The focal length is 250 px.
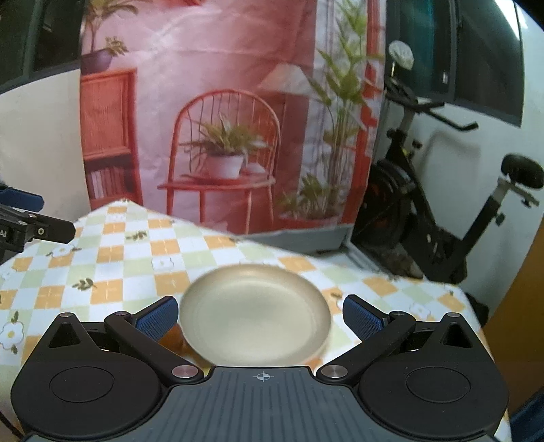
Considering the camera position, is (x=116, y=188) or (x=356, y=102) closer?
(x=116, y=188)

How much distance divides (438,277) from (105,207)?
1.291 metres

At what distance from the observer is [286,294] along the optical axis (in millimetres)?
365

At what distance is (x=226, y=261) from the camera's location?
0.441m

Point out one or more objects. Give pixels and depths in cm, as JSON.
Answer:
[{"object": "plate", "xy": [255, 316], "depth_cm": 32.7}, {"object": "pink printed backdrop", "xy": [221, 102], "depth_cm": 78.5}, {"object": "orange-brown fruit", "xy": [173, 340], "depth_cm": 26.3}]

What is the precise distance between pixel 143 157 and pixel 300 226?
2.449 ft

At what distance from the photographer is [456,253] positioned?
2.697ft

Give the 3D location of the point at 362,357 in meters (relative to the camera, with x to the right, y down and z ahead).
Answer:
(0.029, 0.034, 0.062)

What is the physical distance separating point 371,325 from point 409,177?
118.5 cm

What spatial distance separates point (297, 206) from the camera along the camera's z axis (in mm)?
1121

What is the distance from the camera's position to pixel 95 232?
48.2cm

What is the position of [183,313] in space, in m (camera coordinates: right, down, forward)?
(-0.097, 0.096, 0.300)

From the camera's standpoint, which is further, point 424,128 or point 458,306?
point 424,128

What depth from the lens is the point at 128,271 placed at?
385 mm

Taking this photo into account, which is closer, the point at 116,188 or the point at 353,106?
the point at 116,188

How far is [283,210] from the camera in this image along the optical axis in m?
1.104

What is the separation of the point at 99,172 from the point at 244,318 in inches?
29.83

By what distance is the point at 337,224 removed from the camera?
4.111ft
